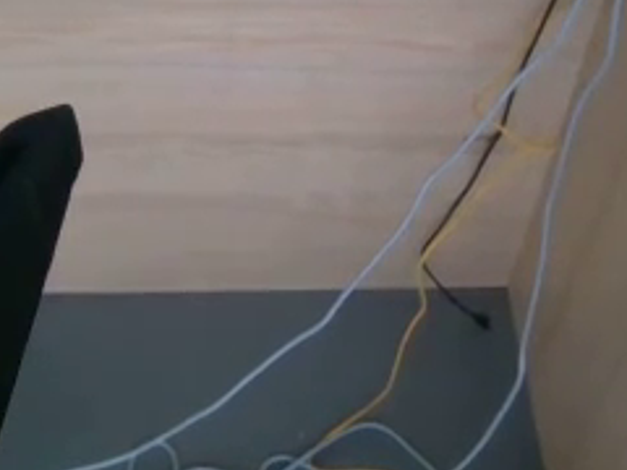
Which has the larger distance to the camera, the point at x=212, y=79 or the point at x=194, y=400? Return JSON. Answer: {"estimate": "point at x=194, y=400"}
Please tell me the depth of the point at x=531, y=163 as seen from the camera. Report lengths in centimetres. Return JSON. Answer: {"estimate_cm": 110.8}
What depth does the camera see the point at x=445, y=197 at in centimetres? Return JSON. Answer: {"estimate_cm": 115.9}
